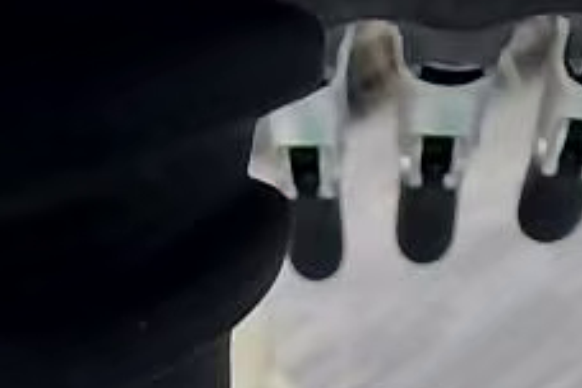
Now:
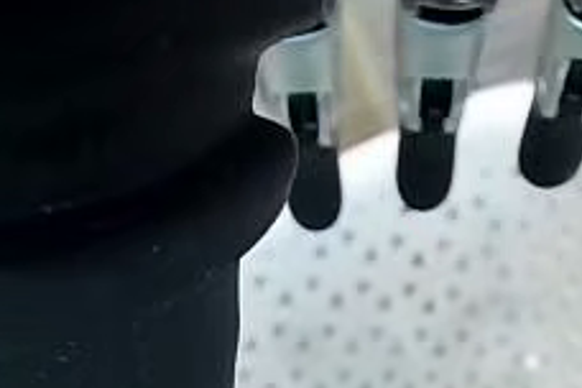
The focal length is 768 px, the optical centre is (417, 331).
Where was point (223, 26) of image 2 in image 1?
on the gripper
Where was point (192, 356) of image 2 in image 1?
on the gripper
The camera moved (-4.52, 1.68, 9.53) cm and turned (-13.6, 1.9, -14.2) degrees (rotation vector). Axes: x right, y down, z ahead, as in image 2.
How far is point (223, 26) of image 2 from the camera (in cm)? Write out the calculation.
Match in image 1: it moves with the camera, so can't triangulate
Estimated depth ≈ 5.9 cm
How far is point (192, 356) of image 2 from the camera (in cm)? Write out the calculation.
Match in image 1: it moves with the camera, so can't triangulate
Estimated depth ≈ 7.5 cm
